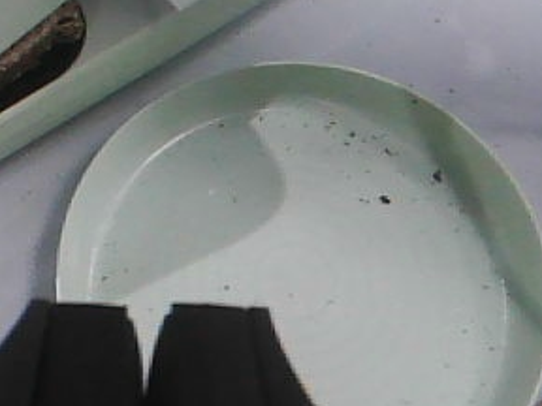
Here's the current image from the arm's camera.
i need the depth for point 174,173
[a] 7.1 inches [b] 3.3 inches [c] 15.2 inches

[c]

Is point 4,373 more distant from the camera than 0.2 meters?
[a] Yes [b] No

[b]

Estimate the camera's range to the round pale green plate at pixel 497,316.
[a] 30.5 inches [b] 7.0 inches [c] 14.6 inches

[c]

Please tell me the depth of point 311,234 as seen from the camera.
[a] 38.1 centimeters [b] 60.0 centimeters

[a]

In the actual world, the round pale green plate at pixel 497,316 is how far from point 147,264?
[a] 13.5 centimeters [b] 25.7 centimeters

[a]

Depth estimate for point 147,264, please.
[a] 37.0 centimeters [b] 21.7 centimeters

[a]

